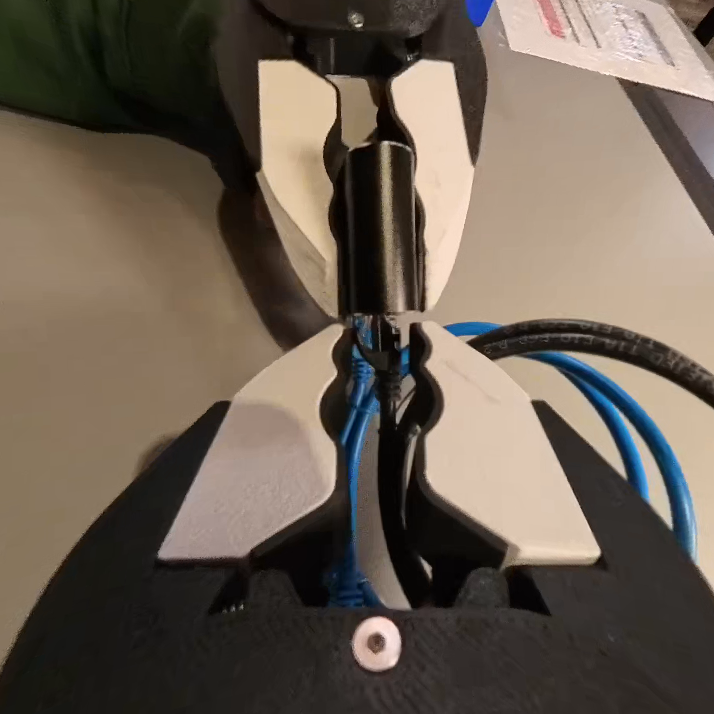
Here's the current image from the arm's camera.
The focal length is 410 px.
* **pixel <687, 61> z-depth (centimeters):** 48
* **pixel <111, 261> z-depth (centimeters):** 22
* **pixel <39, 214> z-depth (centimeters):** 23
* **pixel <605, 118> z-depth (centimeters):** 38
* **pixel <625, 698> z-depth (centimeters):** 4
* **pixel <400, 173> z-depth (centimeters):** 13
